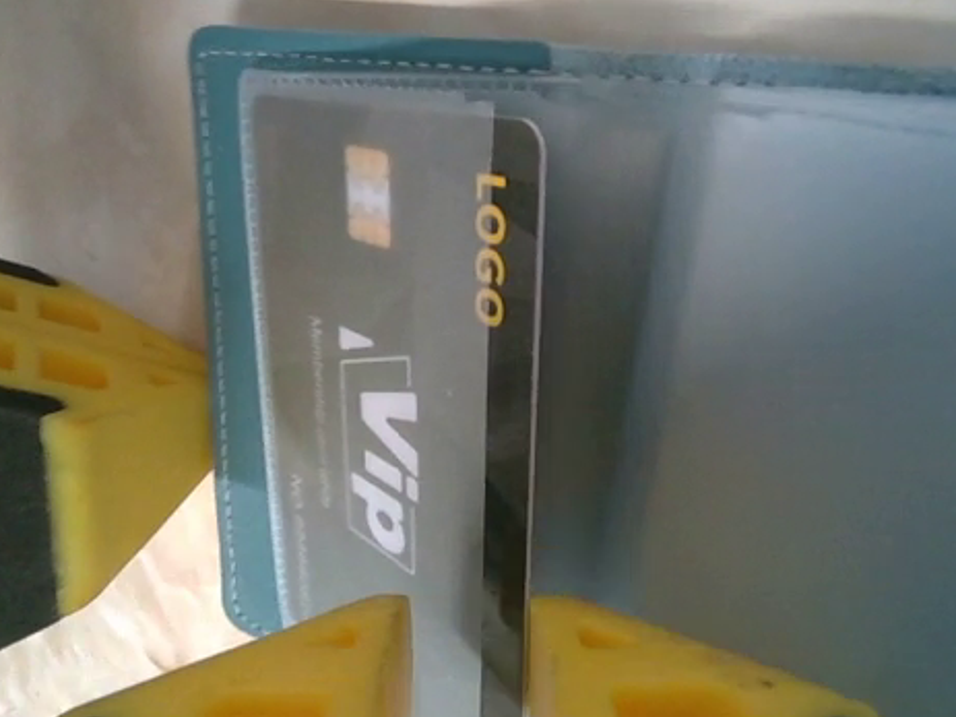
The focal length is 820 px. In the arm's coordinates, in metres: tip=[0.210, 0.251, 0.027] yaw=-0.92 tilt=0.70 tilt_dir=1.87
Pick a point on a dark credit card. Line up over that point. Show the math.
Dark credit card: pixel (401, 360)
Where the gripper would land: (498, 612)
Error right in the image ≈ -0.015 m
Error up in the image ≈ 0.029 m
Image right, in the arm's axes = (cos(yaw), sin(yaw)) = (cos(-0.92), sin(-0.92)) = (0.606, -0.796)
Image up, in the arm's axes = (-sin(yaw), cos(yaw)) = (0.796, 0.606)
Move = error right × image right + error up × image up = -0.015 × (0.606, -0.796) + 0.029 × (0.796, 0.606) = (0.014, 0.030) m
Target = tip + move = (0.210, 0.251) + (0.014, 0.030) = (0.224, 0.281) m
Length of the move = √(0.014² + 0.030²) = 0.033 m
Lined up to begin with (within 0.02 m)? 0.033 ≥ 0.02, so no
